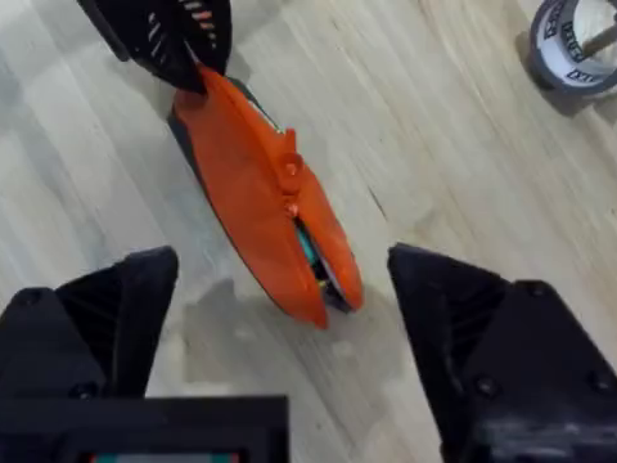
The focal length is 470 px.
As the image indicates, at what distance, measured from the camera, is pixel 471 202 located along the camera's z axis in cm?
44.8

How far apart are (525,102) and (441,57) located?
92mm

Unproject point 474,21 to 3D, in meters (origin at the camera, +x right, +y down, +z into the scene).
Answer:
(0.162, -0.206, 0.467)

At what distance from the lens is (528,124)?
0.46 m

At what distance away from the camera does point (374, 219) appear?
0.43 meters

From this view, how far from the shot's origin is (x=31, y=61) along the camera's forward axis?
16.06 inches

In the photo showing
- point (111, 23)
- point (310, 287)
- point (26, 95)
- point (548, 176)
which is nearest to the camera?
point (111, 23)

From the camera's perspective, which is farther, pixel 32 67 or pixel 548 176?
pixel 548 176

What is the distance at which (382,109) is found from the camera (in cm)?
44.6

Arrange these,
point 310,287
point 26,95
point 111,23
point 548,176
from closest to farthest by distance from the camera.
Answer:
point 111,23
point 310,287
point 26,95
point 548,176

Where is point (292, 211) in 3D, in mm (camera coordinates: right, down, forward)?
(-12, -14, 331)

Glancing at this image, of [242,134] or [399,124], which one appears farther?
[399,124]

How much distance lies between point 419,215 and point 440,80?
0.436 ft

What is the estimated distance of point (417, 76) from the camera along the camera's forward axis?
45.4 cm

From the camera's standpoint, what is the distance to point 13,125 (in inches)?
15.78

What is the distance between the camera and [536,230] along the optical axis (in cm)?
45.3

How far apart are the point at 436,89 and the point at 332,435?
1.086ft

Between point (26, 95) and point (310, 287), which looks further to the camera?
point (26, 95)

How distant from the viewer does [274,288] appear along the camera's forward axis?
36.3cm

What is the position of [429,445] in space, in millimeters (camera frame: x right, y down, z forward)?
(106, 187, 421)

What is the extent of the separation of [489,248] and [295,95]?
0.23m

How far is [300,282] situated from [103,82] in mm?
260

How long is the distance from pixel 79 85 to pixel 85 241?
0.14 m
